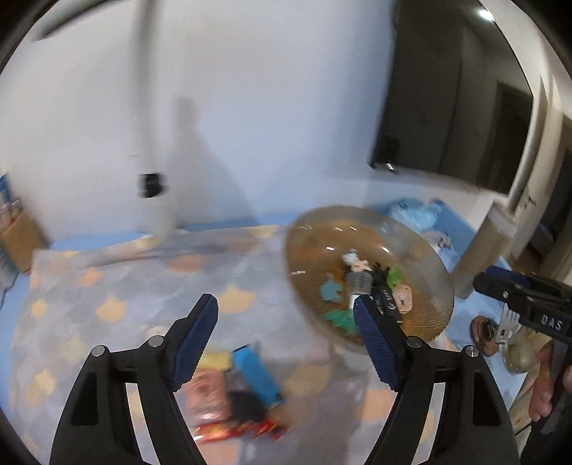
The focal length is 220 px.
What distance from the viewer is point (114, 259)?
27.5 cm

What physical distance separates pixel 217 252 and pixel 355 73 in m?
0.397

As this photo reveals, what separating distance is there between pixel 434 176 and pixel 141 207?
742mm

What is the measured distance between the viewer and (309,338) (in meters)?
0.258

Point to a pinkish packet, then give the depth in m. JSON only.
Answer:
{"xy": [207, 392], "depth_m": 0.174}

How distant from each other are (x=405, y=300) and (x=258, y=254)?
25.0 cm

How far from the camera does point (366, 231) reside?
37.2cm

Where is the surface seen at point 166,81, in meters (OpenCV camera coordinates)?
(-0.175, -0.235, 0.230)

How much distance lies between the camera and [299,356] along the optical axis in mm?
238

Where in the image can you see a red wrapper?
(236,430)

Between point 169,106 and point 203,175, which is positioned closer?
point 169,106

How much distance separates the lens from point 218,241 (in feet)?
1.103

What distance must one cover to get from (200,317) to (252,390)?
16.1 cm

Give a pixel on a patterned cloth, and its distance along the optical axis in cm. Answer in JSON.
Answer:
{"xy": [107, 286], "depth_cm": 25.0}

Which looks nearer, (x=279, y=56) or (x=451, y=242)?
(x=279, y=56)

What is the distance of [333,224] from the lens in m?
0.349

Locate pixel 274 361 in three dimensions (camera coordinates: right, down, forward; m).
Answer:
(-0.010, 0.143, 0.231)

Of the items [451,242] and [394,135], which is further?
[451,242]

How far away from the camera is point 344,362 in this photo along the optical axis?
23.5 cm

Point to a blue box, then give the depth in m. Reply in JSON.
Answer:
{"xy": [255, 372], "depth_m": 0.208}

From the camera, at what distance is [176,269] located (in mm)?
291
